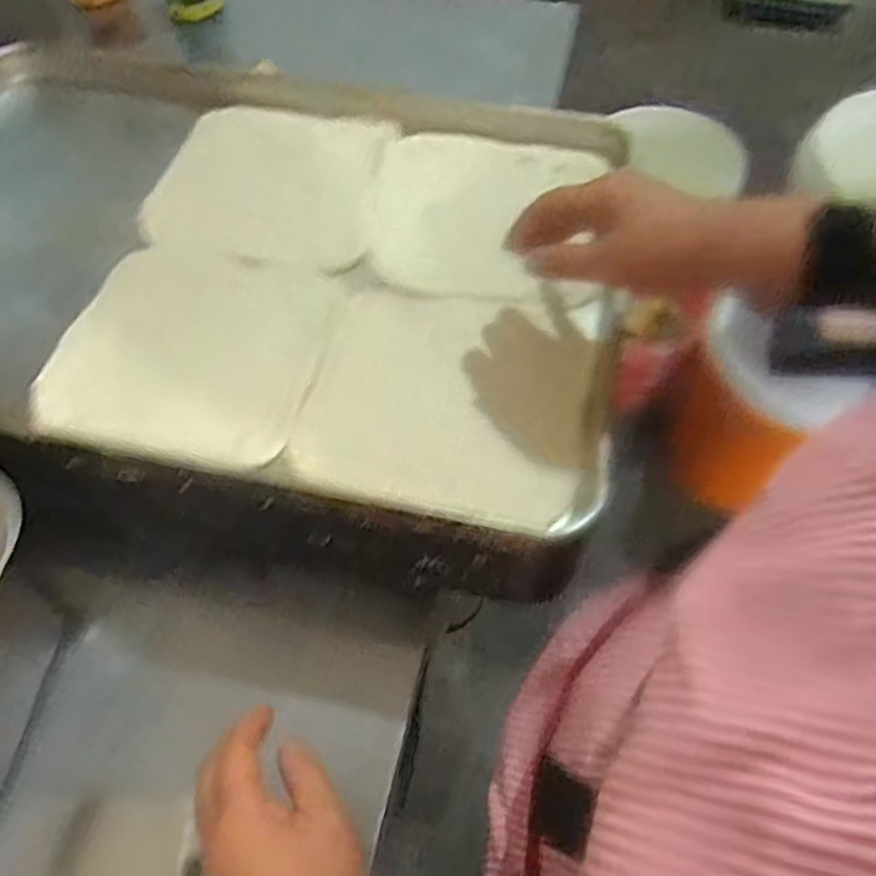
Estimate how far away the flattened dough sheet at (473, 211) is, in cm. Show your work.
Edges: (377, 170), (607, 170)
Real size ≈ 18.8 cm
Apparent size = 607 − 377 = 230 px
Focal length ≈ 760 px
Distance from the camera = focal length × real size / apparent size = 760 × 18.8 / 230 = 62.1 cm
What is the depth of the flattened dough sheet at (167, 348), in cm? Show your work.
Edges: (62, 336), (312, 385)
Real size ≈ 18.0 cm
Apparent size = √((312 − 62)² + (385 − 336)²) = 255 px
Distance from the camera = focal length × real size / apparent size = 760 × 18.0 / 255 = 53.6 cm
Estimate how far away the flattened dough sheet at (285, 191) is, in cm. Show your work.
Edges: (141, 204), (366, 242)
Real size ≈ 19.1 cm
Apparent size = √((366 − 141)² + (242 − 204)²) = 228 px
Distance from the camera = focal length × real size / apparent size = 760 × 19.1 / 228 = 63.7 cm
